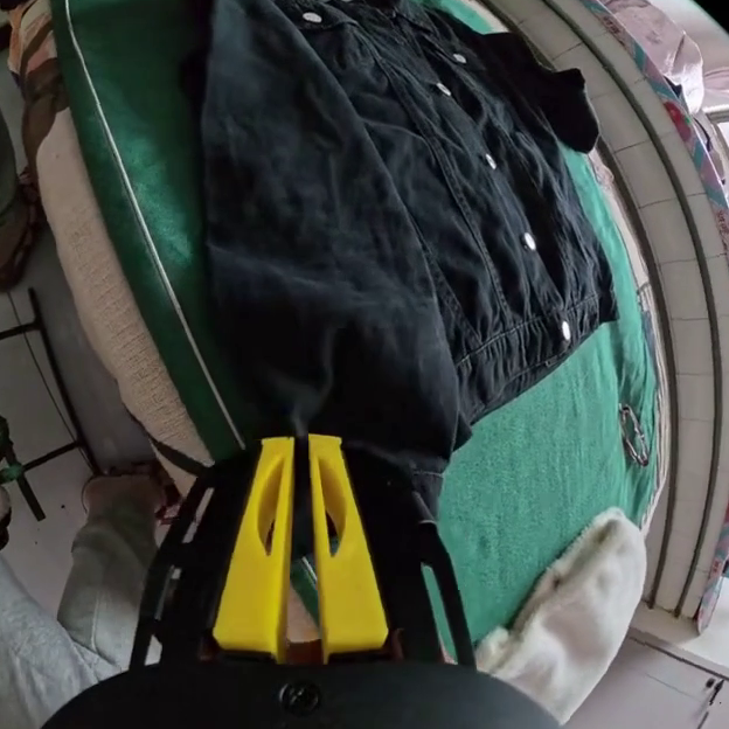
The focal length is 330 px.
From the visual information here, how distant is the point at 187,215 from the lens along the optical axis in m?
0.162

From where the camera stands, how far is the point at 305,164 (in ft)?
0.611

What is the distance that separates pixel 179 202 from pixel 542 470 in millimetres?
378

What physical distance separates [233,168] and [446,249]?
0.156 meters

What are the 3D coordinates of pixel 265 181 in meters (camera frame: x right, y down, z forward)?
(-0.052, -0.108, 0.174)

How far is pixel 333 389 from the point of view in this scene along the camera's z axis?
0.164 m

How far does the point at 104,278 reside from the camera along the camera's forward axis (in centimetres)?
15.0

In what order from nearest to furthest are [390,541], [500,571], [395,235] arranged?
[390,541] → [395,235] → [500,571]

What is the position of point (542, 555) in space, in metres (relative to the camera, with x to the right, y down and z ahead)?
(0.215, 0.201, 0.307)

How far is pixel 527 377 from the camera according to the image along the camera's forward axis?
0.286 metres

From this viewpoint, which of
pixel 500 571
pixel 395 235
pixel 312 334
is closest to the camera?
pixel 312 334

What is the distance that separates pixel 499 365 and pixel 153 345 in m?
0.239

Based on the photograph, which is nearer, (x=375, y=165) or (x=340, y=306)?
(x=340, y=306)

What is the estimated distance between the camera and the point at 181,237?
6.26 inches

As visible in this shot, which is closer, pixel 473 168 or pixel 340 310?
pixel 340 310

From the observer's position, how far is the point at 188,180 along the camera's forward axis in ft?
0.539

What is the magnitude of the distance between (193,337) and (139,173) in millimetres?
111

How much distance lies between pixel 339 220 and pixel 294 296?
0.063 meters

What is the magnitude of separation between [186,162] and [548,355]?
321mm

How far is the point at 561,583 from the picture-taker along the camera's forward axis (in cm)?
29.0

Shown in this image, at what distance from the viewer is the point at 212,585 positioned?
0.054m

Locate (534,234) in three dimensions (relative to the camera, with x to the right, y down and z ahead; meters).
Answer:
(0.175, -0.140, 0.314)
